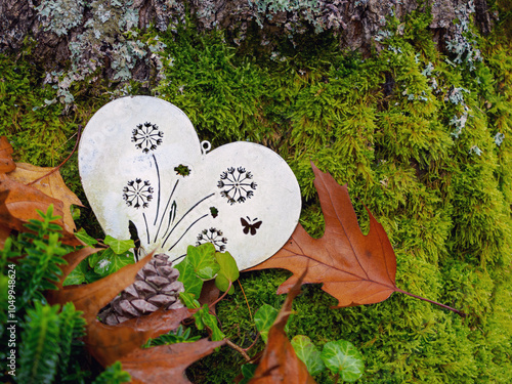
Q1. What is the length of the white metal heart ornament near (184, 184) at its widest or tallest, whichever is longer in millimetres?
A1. 131 millimeters

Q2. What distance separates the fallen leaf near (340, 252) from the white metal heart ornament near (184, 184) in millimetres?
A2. 96 millimeters

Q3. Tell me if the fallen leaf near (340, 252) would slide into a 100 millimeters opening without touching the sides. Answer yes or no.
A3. yes

